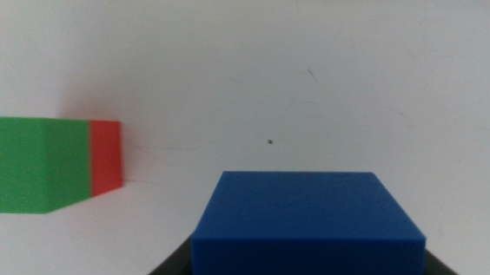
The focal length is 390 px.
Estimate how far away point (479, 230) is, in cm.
30.5
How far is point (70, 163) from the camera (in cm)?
22.1
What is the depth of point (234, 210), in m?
0.121
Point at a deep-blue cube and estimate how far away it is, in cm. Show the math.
Location: (307, 239)
Opposite edges: (192, 242), (425, 242)
Apparent size = 425 - 192 = 233 px
Physical size ≈ 6.0 cm
Distance from the camera = focal length * physical size / apparent size = 390 * 6.0 / 233 = 10.0 cm
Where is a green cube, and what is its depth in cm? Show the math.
Location: (45, 147)
Opposite edges: (45, 118), (45, 212)
Apparent size = 212 - 118 = 94 px
Physical size ≈ 4.7 cm
Distance from the camera = focal length * physical size / apparent size = 390 * 4.7 / 94 = 19.5 cm
